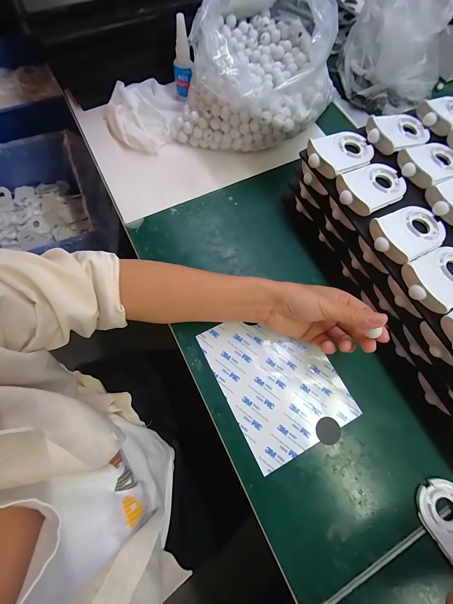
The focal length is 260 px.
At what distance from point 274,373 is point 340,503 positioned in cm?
14.8

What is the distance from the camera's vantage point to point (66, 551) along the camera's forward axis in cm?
18.7

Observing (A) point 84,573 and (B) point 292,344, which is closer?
(A) point 84,573

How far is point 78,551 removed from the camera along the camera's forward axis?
0.192 m

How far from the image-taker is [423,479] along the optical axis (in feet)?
0.959

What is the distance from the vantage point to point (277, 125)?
36.7cm

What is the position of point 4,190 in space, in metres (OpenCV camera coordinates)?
(-0.697, -0.350, 0.806)

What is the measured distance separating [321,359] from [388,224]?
176 millimetres

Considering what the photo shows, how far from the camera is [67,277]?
254 millimetres

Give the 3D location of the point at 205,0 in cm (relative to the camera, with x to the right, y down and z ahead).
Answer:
(-3.0, -43.8, 37.3)

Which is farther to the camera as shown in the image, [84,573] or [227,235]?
[227,235]

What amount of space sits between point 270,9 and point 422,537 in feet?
2.493

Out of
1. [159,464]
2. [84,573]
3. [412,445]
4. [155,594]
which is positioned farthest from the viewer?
[159,464]

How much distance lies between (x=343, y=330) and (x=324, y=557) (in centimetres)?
23.3

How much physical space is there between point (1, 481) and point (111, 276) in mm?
187

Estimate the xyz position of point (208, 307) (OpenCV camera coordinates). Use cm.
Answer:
(-2.1, 0.7, 30.0)

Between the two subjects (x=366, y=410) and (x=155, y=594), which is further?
(x=366, y=410)

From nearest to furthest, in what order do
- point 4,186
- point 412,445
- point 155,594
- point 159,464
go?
1. point 155,594
2. point 412,445
3. point 159,464
4. point 4,186

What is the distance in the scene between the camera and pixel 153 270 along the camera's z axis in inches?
12.08

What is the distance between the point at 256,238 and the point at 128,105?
0.291 meters

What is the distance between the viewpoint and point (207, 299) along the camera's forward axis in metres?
0.296

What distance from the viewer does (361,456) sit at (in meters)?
0.293

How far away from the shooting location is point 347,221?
0.322 metres
